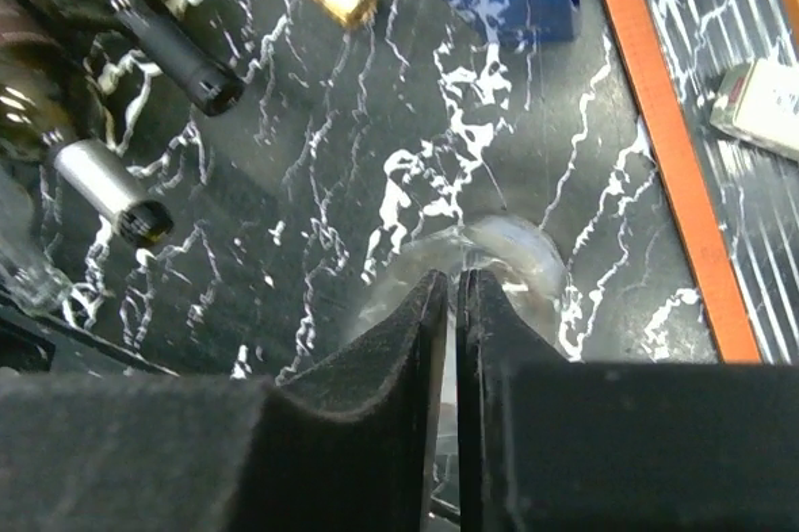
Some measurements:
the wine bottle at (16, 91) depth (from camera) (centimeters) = 33.5
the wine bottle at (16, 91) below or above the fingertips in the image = above
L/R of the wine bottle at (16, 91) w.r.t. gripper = left
